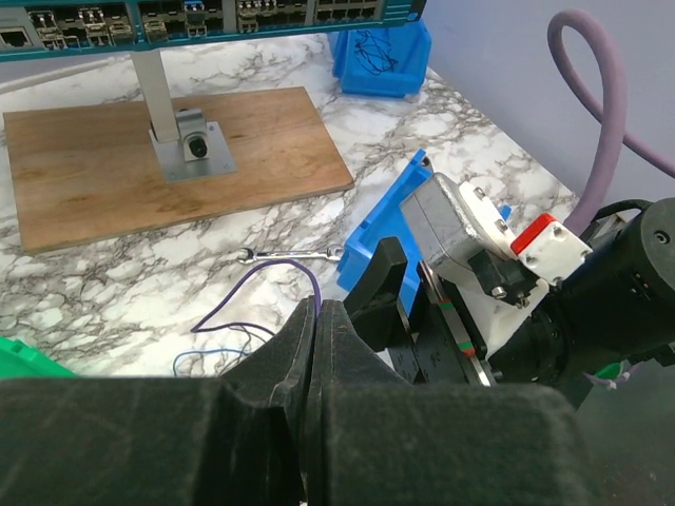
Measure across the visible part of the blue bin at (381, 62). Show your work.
True span ≈ 17.2 cm
Edge pixels: (334, 69), (429, 56)
Apparent span = sqrt((429 - 334)^2 + (69 - 56)^2) = 96 px
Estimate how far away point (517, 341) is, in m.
0.217
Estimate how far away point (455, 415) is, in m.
0.032
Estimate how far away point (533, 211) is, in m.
0.737
